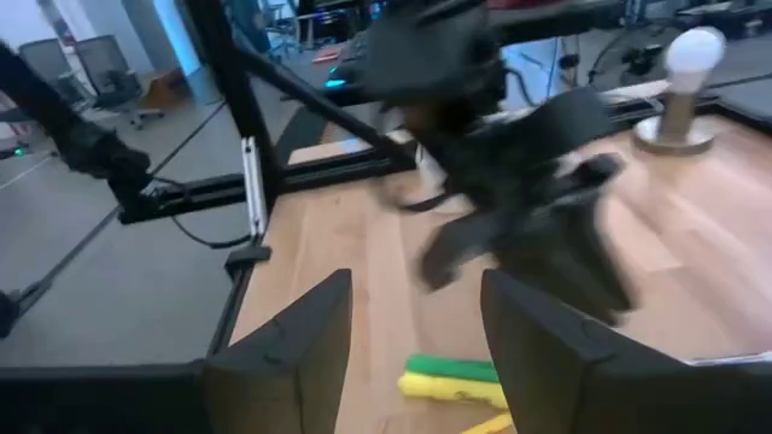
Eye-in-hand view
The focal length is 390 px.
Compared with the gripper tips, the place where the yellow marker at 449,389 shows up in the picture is lower.
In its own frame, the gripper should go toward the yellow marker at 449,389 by 4cm to the right and 18cm down.
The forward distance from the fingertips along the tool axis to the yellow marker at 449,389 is 14cm.
